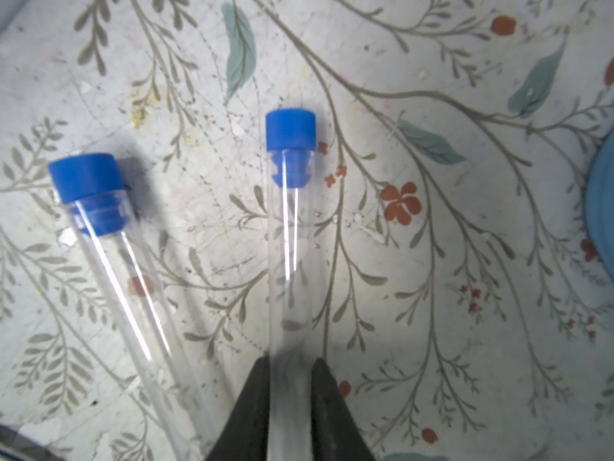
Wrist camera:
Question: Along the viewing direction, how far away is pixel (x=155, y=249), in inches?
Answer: 3.3 inches

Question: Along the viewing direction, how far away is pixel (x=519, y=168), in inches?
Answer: 4.1 inches

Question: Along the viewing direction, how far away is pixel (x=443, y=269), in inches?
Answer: 4.1 inches

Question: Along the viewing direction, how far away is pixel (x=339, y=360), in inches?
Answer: 4.0 inches

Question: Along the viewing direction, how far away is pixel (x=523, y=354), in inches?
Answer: 4.7 inches

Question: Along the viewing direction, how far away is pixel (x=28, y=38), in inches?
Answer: 2.7 inches

